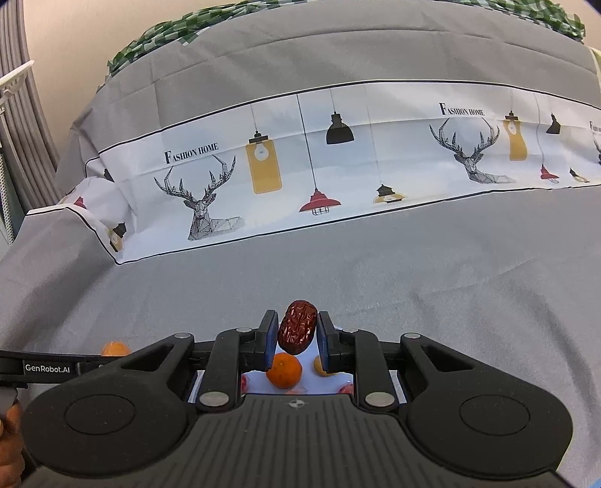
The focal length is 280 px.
Operator: Please compare the dried red date at (298, 327) and point (62, 211) and say which is nearer to the camera.
Robot: dried red date at (298, 327)
Operator: How much extra depth does point (117, 258) have over point (296, 23)? Report lengths in inches.
Robot: 3.2
Operator: How far is point (373, 290) from me, looking through this camera? Report lengths in inches.
Robot: 13.9
Operator: Can you tell how far point (227, 298) is from the camera? Report lengths in inches.
Robot: 15.5
